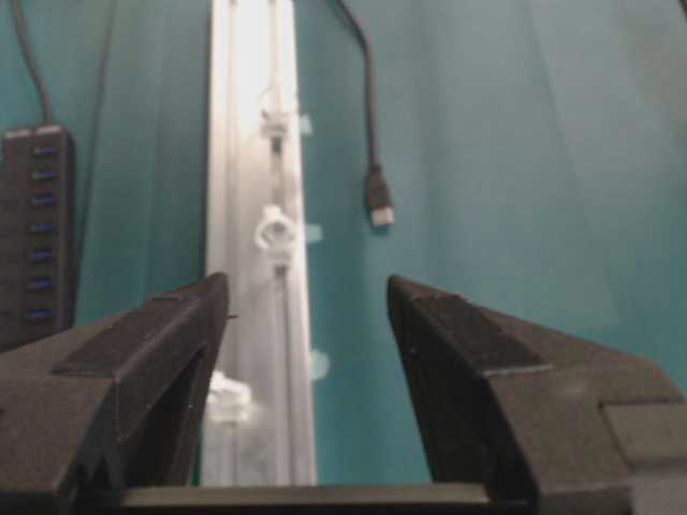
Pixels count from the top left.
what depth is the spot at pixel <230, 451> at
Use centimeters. 36.6 cm
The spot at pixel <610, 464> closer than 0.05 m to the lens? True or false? false
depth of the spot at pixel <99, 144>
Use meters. 0.488 m
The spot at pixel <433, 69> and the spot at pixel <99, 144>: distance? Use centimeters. 25.4 cm
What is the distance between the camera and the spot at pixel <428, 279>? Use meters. 0.438 m
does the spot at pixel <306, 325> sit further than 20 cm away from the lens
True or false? true
